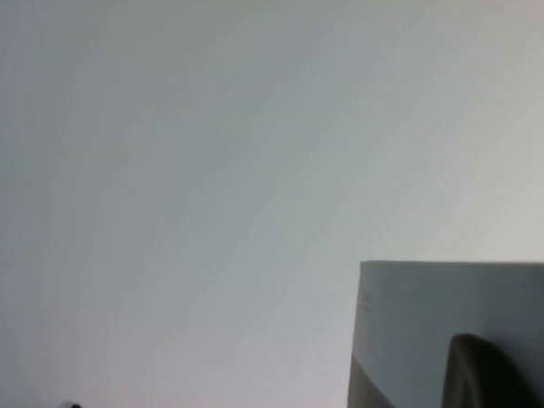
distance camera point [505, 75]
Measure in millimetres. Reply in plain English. As far as I can tell, point [505, 75] is 486 millimeters from the camera.
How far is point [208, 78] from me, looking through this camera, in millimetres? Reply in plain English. The camera is separated from point [208, 78] by 466 millimeters.
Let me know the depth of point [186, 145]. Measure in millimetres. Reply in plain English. In camera coordinates, point [186, 145] has a depth of 473 millimeters.
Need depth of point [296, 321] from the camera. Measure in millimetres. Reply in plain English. Point [296, 321] appears at a camera distance of 501 millimeters.
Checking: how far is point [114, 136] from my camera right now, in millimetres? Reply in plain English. In camera coordinates, point [114, 136] has a depth of 467 millimeters.
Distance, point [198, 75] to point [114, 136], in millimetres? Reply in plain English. The distance from point [198, 75] to point [114, 136] is 87 millimeters.
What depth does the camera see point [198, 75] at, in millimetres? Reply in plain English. From the viewpoint of this photo, point [198, 75] is 465 millimeters away.
